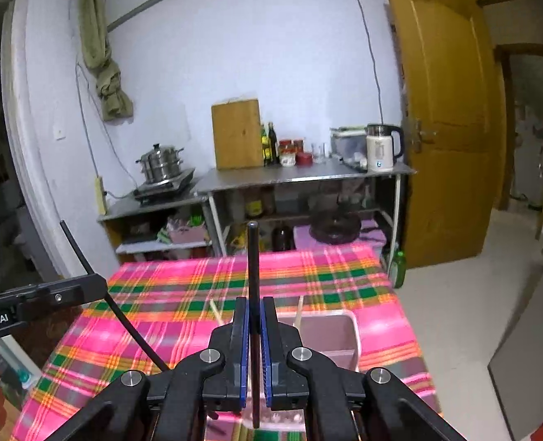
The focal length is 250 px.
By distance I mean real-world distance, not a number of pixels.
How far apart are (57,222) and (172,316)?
108.2cm

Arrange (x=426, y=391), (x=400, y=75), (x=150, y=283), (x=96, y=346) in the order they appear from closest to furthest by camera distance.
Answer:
(x=426, y=391) < (x=96, y=346) < (x=150, y=283) < (x=400, y=75)

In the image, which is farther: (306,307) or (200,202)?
(200,202)

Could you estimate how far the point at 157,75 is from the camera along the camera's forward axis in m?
1.413

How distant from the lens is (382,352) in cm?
35.0

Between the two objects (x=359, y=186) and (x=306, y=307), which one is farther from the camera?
(x=359, y=186)

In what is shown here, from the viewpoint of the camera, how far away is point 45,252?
1352mm

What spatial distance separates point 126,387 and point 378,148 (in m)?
1.318

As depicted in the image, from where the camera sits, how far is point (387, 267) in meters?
1.442

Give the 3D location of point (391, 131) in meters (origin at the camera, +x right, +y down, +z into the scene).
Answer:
(0.613, -0.461, 1.136)

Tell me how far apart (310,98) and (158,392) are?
1686 millimetres

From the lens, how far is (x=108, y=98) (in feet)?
4.387

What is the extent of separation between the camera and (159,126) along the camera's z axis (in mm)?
1567

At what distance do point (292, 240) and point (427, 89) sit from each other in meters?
1.311

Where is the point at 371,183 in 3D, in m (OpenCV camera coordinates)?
(0.658, -0.249, 1.569)

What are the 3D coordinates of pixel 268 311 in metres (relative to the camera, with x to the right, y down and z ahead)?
(-0.001, 0.038, 0.103)

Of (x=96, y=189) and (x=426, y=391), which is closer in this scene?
(x=426, y=391)

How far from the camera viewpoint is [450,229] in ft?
4.682

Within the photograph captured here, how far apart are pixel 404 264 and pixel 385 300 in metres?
1.083

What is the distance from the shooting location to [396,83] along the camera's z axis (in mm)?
1400

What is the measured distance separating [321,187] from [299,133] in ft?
1.257

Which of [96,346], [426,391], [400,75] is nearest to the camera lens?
[426,391]

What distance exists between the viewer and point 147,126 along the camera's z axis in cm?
156.1
